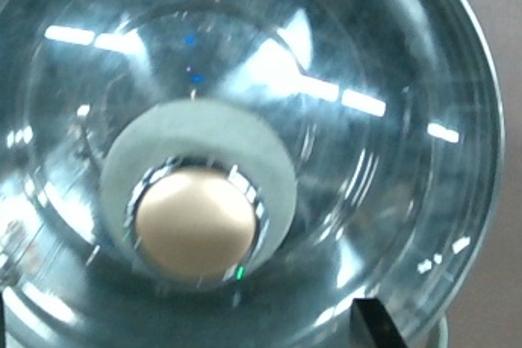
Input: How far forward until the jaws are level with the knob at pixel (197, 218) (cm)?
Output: Still 1.9 cm.
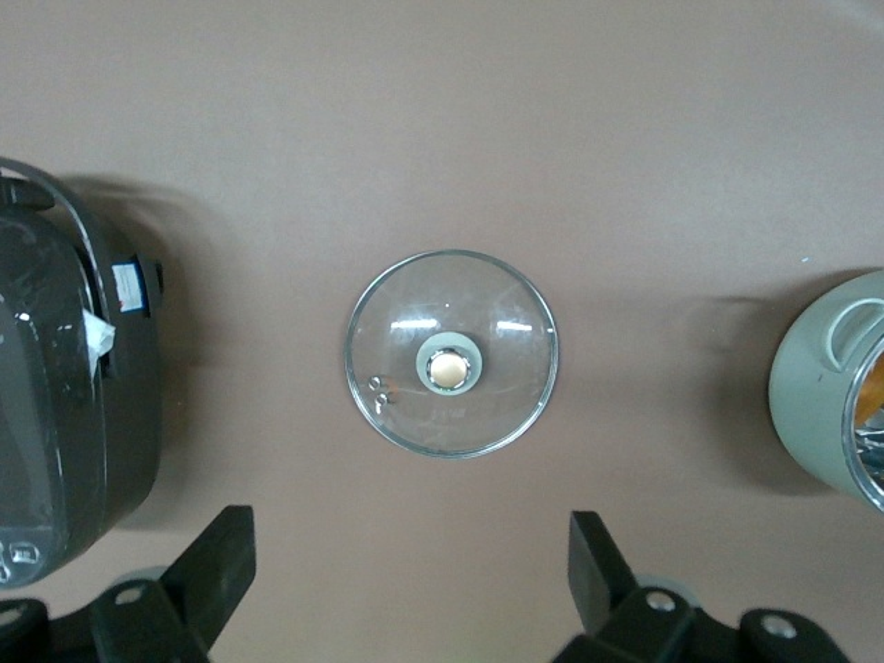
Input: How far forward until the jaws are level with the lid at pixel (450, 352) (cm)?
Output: Still 40.0 cm.
